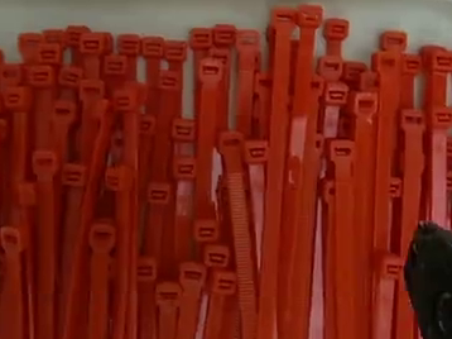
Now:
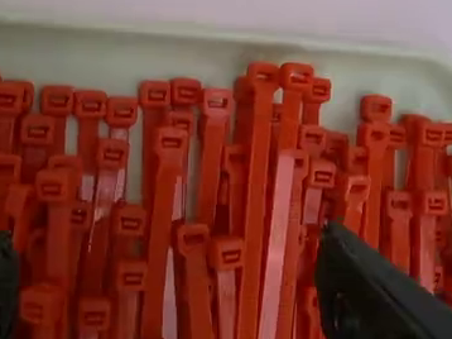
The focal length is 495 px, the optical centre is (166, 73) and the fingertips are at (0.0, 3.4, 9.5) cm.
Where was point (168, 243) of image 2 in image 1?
[212, 145]
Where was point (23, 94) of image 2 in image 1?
[103, 40]
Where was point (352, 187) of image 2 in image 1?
[360, 102]
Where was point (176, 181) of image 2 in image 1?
[216, 99]
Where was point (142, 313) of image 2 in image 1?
[194, 194]
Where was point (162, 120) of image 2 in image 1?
[205, 56]
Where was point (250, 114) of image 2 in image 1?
[273, 48]
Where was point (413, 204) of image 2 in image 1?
[426, 119]
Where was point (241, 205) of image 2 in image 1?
[268, 117]
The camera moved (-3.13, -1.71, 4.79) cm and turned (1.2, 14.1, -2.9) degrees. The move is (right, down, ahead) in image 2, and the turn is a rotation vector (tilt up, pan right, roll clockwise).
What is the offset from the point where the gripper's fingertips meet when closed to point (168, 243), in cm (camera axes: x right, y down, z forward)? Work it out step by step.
Match in image 1: (212, 145)
Lens distortion: small
With the camera's turn undone = (212, 145) rotated by (-1.2, -14.1, 2.9) degrees = (85, 155)
Parallax in y = 155 - 243 = -88 px
Pixels from centre = 155 - 73 = 82 px
Depth = (focal length * move down - pixels from centre * move ahead) / parallax = (495 * (-1.71) - 82 * 4.79) / (-88) = (-846.45 - 392.78) / (-88) = -1239.23 / (-88) = 14.1 cm
Right of the camera = (x - centre x) * depth / focal length = (168 - 166) * 14.1 / 495 = 0.1 cm
Down from the camera = (y - centre y) * depth / focal length = (243 - 73) * 14.1 / 495 = 4.8 cm
Offset = (right, down, depth) - fingertips = (0.1, 4.8, 14.1) - (0.0, 3.4, 9.5) = (0.1, 1.4, 4.6) cm
Between the fingers? no
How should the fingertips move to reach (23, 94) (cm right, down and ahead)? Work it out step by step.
Match in image 1: (103, 40)
Lens distortion: small
With the camera's turn undone = (103, 40) rotated by (-1.2, -14.1, 2.9) degrees = (-26, 42)
Parallax in y = 42 - 94 = -52 px
Pixels from centre = 42 - 73 = -31 px
Depth = (focal length * move down - pixels from centre * move ahead) / parallax = (495 * (-1.71) - (-31) * 4.79) / (-52) = (-846.45 - (-148.49)) / (-52) = -697.96 / (-52) = 13.4 cm
Right of the camera = (x - centre x) * depth / focal length = (23 - 166) * 13.4 / 495 = -3.9 cm
Down from the camera = (y - centre y) * depth / focal length = (94 - 73) * 13.4 / 495 = 0.6 cm
Offset = (right, down, depth) - fingertips = (-3.9, 0.6, 13.4) - (0.0, 3.4, 9.5) = (-3.9, -2.8, 3.9) cm
Between the fingers? no
